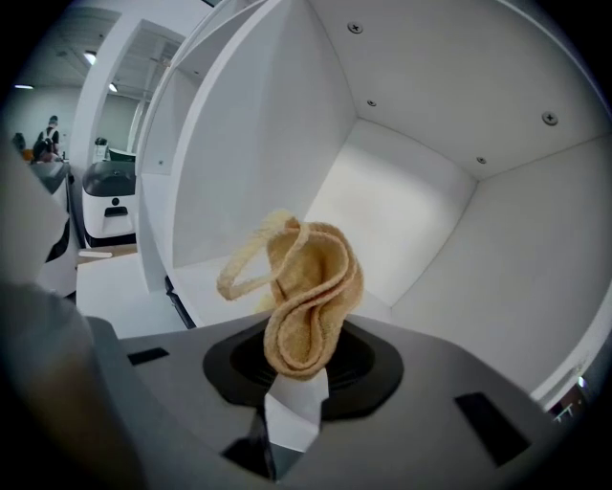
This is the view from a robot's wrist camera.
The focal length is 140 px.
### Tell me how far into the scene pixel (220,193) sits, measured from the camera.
0.120 m

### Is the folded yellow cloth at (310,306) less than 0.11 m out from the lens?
yes

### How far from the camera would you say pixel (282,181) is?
0.182 m

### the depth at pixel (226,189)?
0.122 m

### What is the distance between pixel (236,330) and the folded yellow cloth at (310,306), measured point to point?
0.042 m

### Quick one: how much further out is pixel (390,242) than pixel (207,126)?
0.159 m

